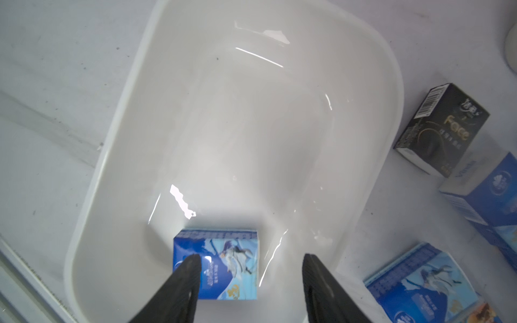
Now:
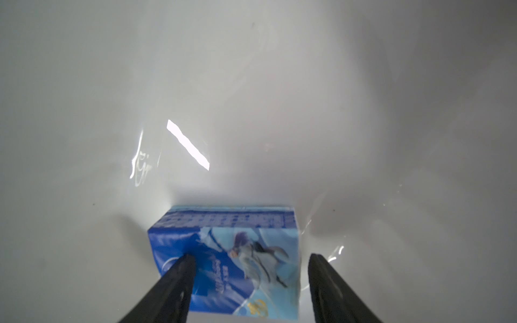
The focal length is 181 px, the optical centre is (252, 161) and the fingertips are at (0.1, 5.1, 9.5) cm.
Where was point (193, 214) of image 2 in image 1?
[199, 231]
